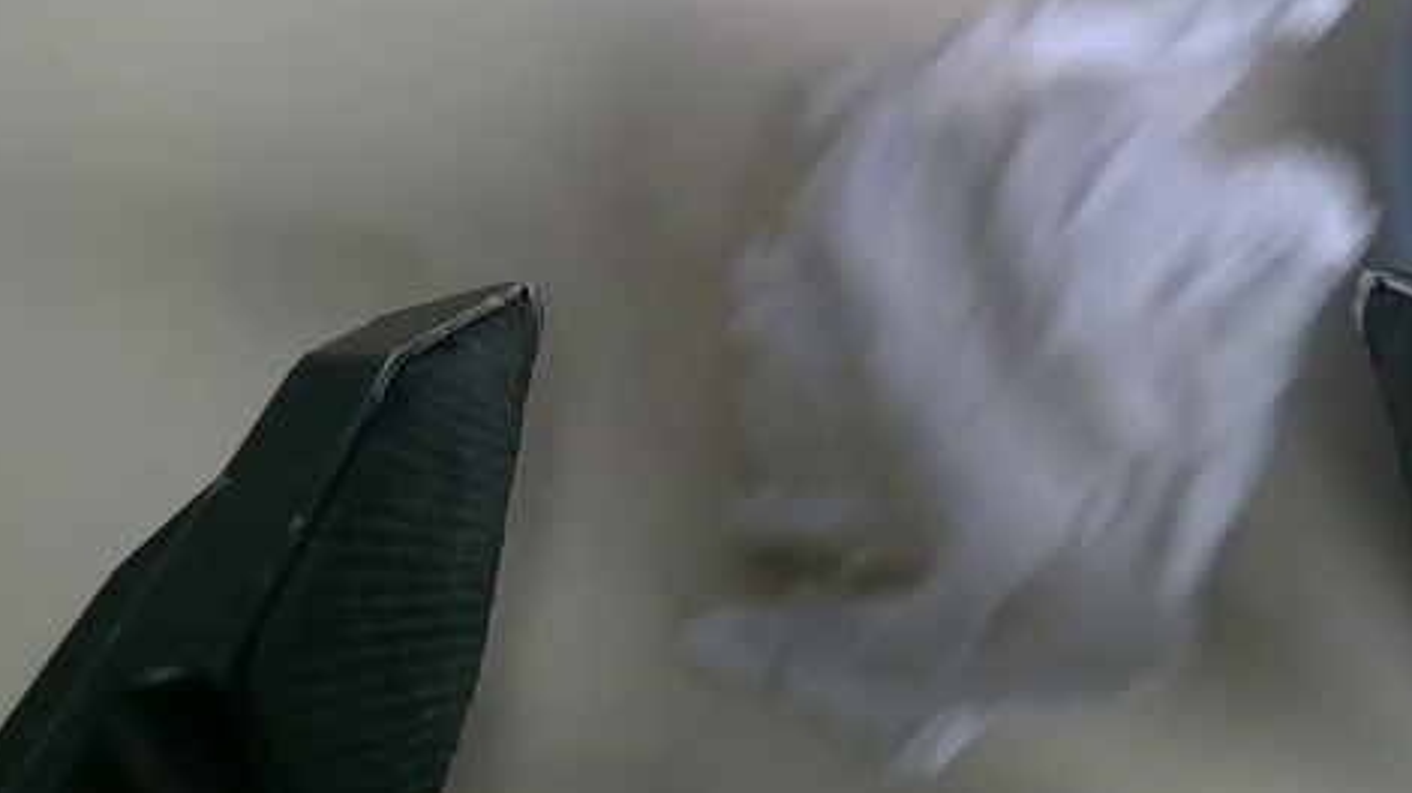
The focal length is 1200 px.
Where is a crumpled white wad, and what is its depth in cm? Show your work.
Pixel: (1037, 331)
Edges: (788, 206), (1274, 428)
Span in the image = √((1274 - 788)² + (428 - 206)²) = 534 px
Physical span ≈ 4.8 cm
Depth = focal length · physical span / span in the image = 1200 · 4.8 / 534 = 10.8 cm
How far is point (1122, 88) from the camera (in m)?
0.118
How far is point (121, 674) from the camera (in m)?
0.056
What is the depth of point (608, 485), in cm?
11.2
